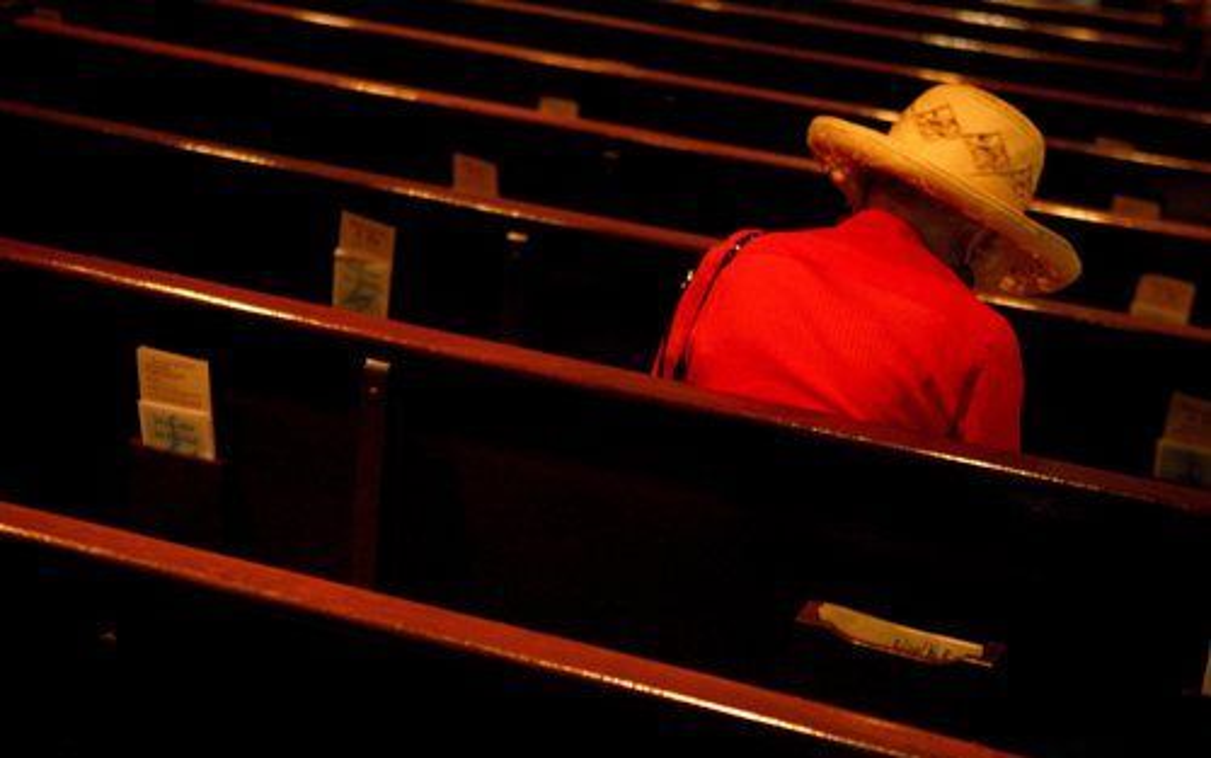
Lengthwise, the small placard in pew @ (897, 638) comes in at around 0.2 m.
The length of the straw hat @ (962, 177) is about 0.3 m.
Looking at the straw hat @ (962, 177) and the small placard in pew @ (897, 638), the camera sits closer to the small placard in pew.
